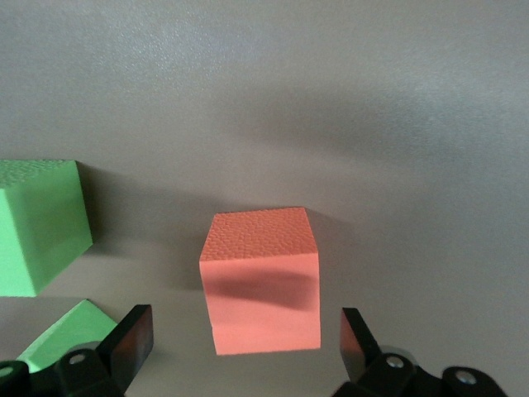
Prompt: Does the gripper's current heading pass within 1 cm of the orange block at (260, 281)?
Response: No

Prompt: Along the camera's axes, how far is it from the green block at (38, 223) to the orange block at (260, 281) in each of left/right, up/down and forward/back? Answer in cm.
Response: 11.8 cm to the right, 2.9 cm down, 0.4 cm back

